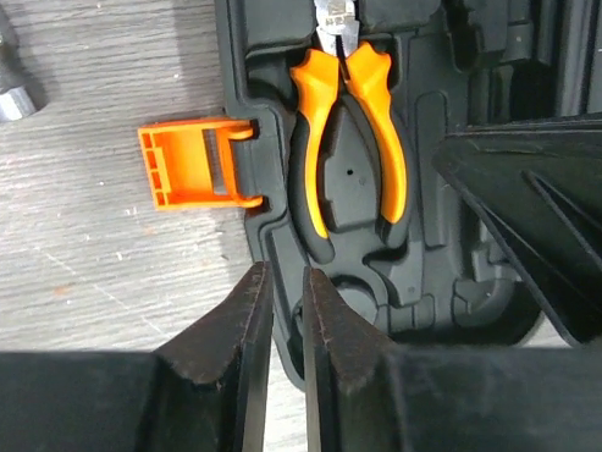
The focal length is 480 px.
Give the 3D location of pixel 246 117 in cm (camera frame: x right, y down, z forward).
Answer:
(-2.0, -4.0, 17.6)

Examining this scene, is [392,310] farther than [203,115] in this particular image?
Yes

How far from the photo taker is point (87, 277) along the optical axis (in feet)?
0.721

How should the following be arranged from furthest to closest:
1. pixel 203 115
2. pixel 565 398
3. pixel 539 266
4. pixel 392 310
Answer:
pixel 392 310 > pixel 203 115 > pixel 539 266 > pixel 565 398

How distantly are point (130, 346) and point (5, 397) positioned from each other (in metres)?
0.222

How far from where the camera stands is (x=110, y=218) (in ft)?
0.694

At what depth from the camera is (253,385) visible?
9.1 cm

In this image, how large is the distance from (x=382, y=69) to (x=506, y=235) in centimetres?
8.0

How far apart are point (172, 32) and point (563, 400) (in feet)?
0.632

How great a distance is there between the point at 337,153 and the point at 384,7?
0.059m

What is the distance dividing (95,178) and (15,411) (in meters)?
0.188

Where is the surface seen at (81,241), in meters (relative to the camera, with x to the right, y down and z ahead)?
(-0.098, 0.007, 0.213)

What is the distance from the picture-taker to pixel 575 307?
145 mm

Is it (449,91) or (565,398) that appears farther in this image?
(449,91)

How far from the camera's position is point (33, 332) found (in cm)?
22.4

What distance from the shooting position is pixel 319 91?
0.609 ft

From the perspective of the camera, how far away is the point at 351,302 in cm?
23.7

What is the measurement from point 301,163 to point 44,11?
113 mm

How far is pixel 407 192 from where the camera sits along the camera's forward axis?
0.694 feet

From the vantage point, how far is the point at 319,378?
7.8cm

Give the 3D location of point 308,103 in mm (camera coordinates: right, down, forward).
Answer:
(3, -48, 187)

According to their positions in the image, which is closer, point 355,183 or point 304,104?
point 304,104

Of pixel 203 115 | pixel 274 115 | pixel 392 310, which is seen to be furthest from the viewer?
pixel 392 310
